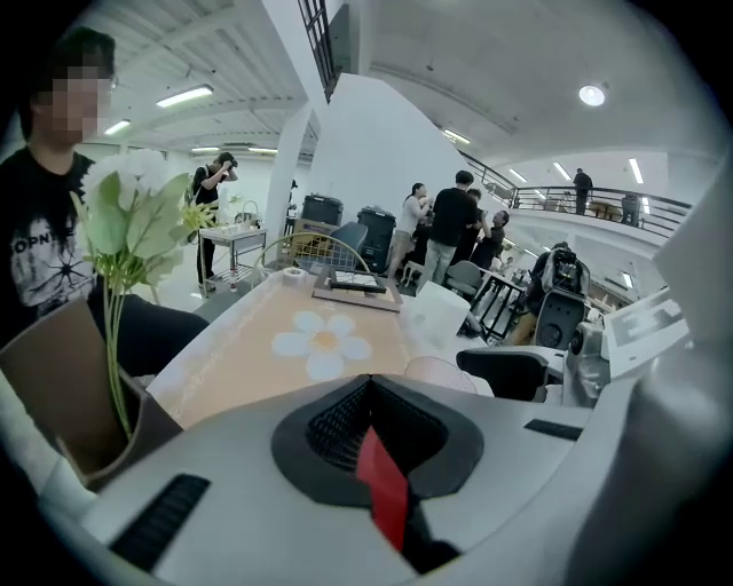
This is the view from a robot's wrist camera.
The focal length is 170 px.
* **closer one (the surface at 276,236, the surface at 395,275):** The surface at 276,236
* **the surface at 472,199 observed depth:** 5.6 ft
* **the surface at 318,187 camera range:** 8.2 ft
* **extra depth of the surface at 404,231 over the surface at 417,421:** 7.9 ft
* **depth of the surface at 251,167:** 10.6 ft
